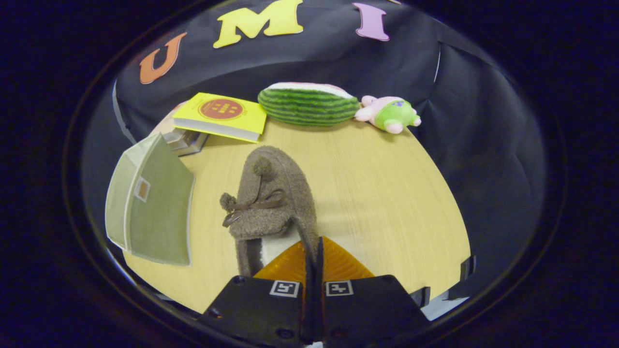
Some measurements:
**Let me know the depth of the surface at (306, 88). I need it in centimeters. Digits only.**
35.1

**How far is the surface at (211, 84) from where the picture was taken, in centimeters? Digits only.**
44.7

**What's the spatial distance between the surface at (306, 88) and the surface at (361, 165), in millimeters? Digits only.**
276

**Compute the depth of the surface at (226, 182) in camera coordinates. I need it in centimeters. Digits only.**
32.0

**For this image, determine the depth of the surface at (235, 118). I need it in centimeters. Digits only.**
37.3

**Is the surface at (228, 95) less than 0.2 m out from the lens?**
nope

